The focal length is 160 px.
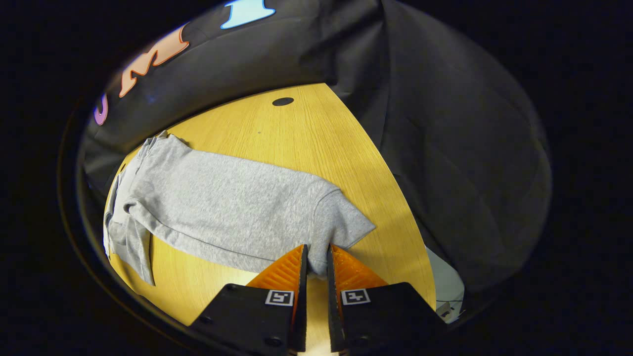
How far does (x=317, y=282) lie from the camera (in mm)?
133

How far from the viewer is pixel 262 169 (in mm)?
222

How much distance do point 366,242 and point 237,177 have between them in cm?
20.2

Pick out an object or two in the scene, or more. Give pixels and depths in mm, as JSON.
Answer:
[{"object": "sleeve cuff", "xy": [341, 228], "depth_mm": 164}]

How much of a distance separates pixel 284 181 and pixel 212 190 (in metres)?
0.115

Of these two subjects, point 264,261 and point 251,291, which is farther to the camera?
point 264,261

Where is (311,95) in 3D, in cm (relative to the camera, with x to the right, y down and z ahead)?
(-1.7, -27.7, 38.4)

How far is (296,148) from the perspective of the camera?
25.7cm

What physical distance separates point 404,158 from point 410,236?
1.732ft

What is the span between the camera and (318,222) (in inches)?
6.48

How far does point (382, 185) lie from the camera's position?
8.27 inches

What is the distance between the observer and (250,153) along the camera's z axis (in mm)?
253

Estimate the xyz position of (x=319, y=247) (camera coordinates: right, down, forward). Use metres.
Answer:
(0.002, 0.071, 0.139)

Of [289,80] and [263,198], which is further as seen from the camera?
[289,80]

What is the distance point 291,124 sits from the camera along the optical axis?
29.8 centimetres

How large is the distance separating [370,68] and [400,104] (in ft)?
0.615

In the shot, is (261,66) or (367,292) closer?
(367,292)

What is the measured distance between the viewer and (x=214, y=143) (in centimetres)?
27.6
